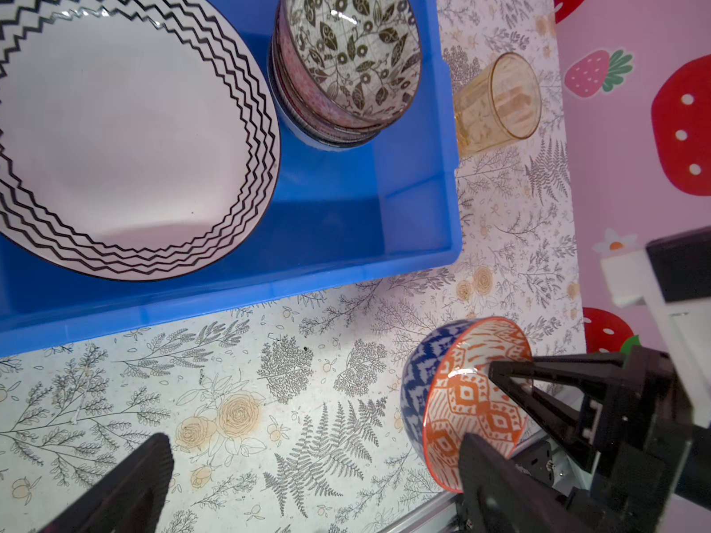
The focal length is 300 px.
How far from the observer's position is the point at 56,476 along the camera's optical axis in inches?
7.67

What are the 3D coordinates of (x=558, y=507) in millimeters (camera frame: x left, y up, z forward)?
(-43, -48, 68)

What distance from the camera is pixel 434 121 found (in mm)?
282

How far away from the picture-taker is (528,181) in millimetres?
512

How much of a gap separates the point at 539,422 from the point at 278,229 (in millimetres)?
260

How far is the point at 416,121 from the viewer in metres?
0.30

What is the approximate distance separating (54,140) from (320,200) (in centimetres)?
21.6

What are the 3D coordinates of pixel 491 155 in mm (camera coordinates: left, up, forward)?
(-192, 148, 469)

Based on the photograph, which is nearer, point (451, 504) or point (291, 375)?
point (291, 375)

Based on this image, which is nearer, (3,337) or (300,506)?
(3,337)

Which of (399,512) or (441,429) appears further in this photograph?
(399,512)

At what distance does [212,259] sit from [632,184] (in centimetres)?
67.0

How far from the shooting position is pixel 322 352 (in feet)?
1.04

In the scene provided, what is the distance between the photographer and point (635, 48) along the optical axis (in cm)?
54.5

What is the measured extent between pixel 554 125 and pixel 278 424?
0.61m

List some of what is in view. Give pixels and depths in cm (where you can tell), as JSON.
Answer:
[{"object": "amber tumbler", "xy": [499, 101], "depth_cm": 34.1}, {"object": "orange bowl", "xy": [471, 401], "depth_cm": 27.0}, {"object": "blue plastic bin", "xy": [180, 296]}, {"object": "zigzag-rimmed plate", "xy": [97, 138], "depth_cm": 20.1}]

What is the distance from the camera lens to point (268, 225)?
285 millimetres

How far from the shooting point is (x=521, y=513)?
0.07m
